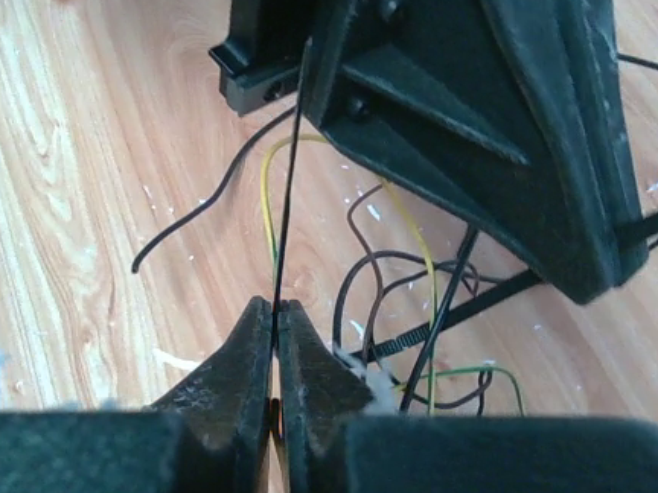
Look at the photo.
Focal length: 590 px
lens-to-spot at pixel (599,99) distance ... 12 cm
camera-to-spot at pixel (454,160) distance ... 15 cm
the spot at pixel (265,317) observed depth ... 13 cm
